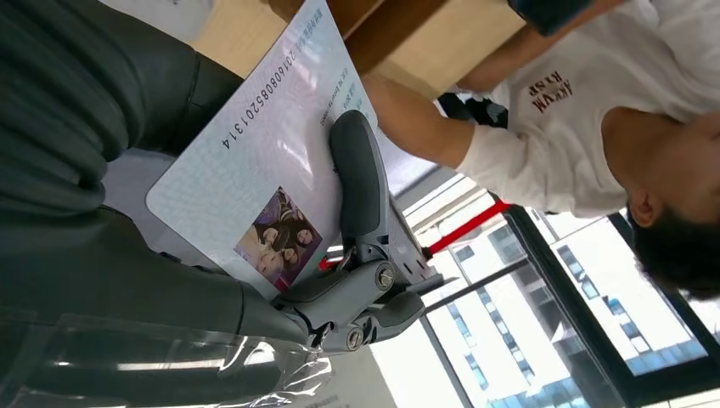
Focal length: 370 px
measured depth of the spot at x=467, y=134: 68.1 cm
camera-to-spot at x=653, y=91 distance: 60.0 cm
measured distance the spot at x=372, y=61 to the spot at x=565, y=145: 58.6 cm
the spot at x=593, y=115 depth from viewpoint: 67.8 cm
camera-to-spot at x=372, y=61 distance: 27.8 cm
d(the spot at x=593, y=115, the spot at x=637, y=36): 13.7 cm
